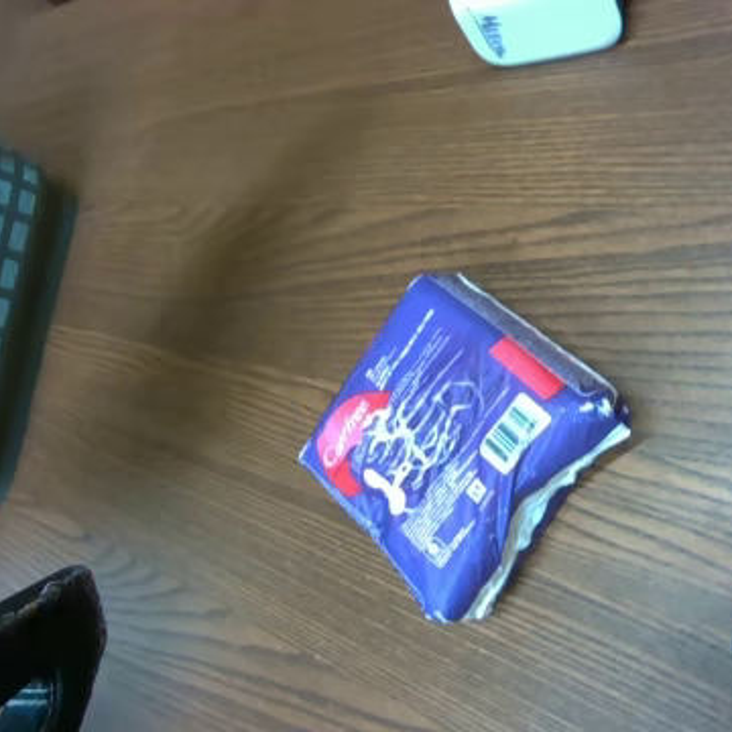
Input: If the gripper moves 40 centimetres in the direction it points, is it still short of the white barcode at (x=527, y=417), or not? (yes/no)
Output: No
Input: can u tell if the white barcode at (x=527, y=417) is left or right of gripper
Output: Right
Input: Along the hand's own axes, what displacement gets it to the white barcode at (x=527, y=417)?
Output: Right: 4.8 centimetres, down: 7.0 centimetres and forward: 18.0 centimetres
